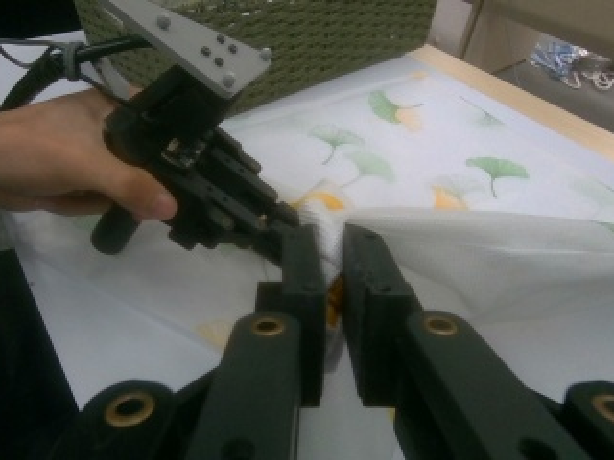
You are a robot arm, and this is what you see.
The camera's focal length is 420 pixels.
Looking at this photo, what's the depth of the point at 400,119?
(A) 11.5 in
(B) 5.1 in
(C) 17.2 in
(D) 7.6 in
C

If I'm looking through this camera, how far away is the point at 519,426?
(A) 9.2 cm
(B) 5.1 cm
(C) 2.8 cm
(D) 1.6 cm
B

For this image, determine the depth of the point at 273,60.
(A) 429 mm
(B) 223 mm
A

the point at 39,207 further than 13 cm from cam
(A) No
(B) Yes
B

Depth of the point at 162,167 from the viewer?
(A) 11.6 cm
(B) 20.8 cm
B

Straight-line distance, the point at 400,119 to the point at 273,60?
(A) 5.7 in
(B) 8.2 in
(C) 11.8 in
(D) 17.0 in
A

